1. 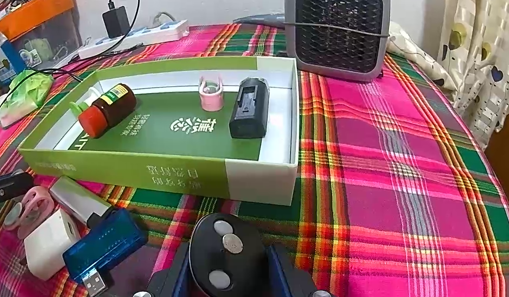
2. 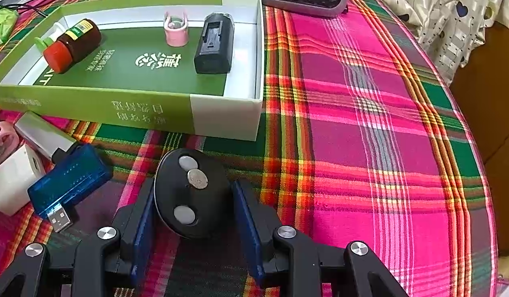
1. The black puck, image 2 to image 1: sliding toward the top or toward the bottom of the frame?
toward the bottom
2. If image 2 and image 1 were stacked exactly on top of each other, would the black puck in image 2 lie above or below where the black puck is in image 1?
above
